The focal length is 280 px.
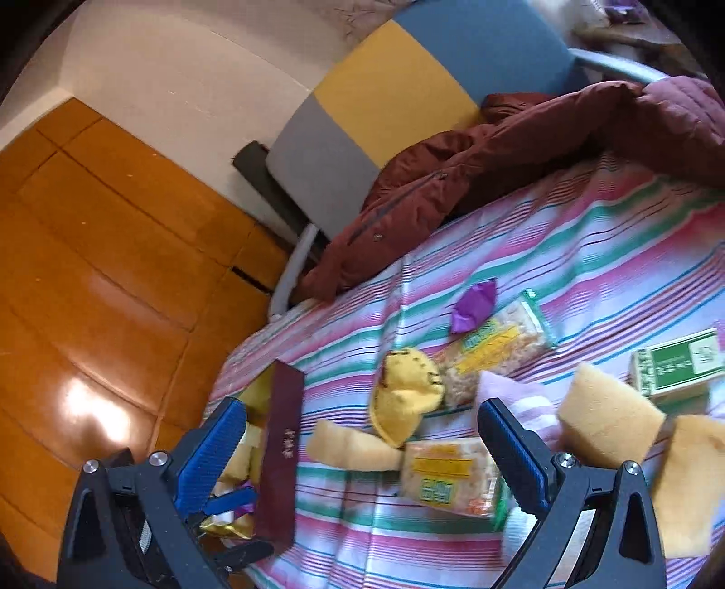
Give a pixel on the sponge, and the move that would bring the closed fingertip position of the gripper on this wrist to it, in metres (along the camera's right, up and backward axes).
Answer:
(354,449), offset (-0.007, -0.060, -0.061)

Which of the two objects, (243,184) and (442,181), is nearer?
(442,181)

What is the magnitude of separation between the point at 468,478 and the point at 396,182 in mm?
413

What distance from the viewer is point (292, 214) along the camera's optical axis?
1.113 meters

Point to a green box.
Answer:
(675, 363)

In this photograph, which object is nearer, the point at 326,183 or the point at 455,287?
the point at 455,287

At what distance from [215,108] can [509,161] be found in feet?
4.259

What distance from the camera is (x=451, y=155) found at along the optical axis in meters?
0.367

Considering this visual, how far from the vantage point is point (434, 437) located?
0.675 feet

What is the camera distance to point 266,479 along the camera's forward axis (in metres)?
0.264

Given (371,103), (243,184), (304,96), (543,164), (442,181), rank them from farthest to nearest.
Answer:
(243,184), (304,96), (371,103), (442,181), (543,164)

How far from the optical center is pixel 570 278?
179 mm

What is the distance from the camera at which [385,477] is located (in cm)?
21.3

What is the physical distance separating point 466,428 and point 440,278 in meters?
0.171

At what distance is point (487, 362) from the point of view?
0.622ft

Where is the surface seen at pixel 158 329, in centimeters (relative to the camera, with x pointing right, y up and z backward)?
(-83.5, -4.6, -92.9)

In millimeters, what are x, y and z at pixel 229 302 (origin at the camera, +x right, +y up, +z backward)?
(-617, 73, -1201)

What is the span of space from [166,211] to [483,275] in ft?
4.661

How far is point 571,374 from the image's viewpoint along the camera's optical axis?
0.150 metres
